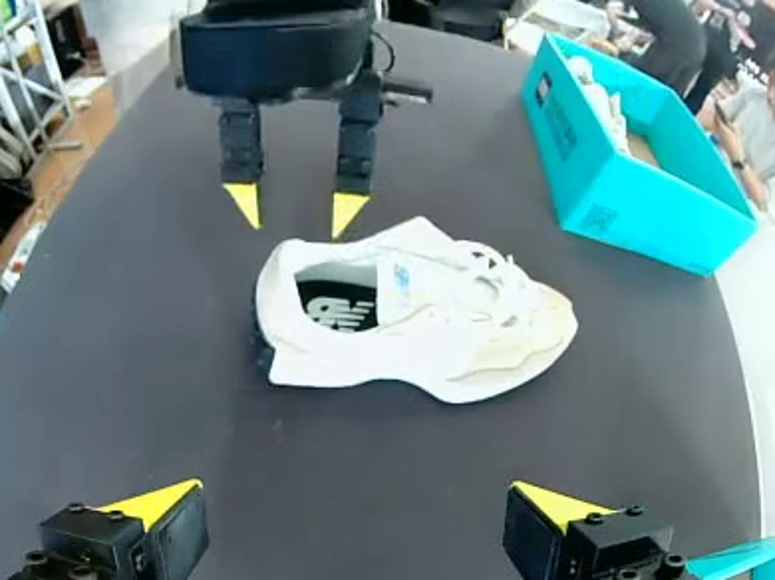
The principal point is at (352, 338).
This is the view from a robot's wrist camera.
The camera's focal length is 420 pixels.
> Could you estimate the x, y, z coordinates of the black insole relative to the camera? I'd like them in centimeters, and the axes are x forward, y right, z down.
[34.4, -1.1, -2.5]
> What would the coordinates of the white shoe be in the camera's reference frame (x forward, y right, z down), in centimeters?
[28.0, 4.9, -1.8]
